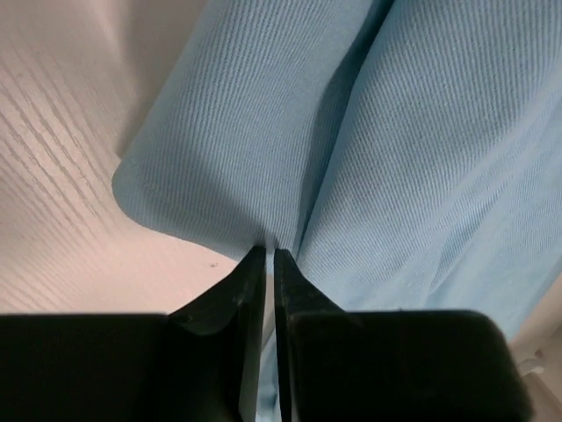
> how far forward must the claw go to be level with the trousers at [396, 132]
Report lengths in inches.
about 0.7 in
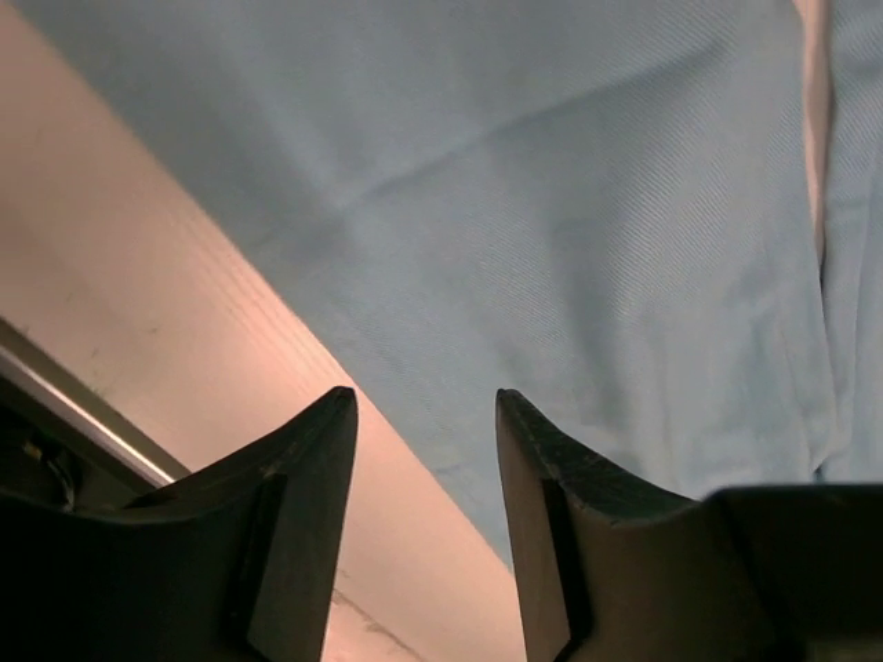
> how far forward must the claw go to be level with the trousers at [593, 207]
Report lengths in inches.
about 3.5 in
